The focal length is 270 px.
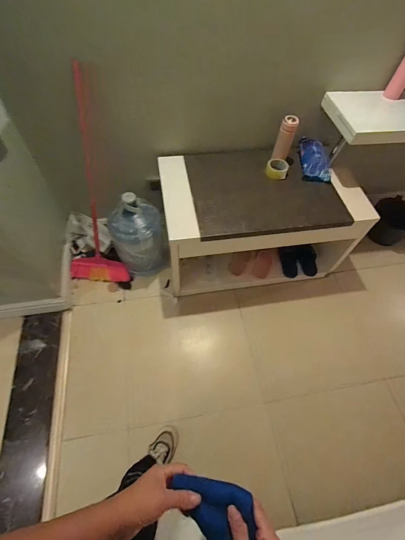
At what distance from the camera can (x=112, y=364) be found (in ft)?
4.070

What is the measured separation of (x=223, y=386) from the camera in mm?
1245

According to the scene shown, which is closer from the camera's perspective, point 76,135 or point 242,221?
point 242,221

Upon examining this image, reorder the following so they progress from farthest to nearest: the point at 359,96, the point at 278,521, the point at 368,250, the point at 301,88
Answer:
the point at 368,250, the point at 301,88, the point at 359,96, the point at 278,521

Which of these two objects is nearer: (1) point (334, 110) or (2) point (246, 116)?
(1) point (334, 110)

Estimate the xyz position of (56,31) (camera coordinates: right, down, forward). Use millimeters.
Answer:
(-551, -901, 1038)

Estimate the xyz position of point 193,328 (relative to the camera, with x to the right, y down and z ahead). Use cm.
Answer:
(-4.3, 28.9, 134.9)

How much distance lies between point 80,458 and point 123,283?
755 millimetres

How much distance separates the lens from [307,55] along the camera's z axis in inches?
46.61

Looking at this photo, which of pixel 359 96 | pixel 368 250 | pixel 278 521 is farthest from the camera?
pixel 368 250

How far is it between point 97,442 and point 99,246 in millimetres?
856

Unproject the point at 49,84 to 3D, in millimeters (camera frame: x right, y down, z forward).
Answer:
(-620, -749, 1112)

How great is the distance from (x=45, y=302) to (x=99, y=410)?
1.785ft

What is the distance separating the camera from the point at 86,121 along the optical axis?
3.548ft

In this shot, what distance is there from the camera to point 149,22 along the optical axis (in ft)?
3.841

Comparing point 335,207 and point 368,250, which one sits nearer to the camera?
point 335,207

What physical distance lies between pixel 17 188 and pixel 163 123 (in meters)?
0.744

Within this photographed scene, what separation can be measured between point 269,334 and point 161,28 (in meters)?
1.439

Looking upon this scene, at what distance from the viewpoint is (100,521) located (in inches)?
13.18

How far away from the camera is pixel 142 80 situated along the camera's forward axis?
1272 millimetres

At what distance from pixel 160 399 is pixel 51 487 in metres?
0.469

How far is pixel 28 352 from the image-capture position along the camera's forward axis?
1225 mm

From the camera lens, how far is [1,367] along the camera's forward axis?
117.5 cm
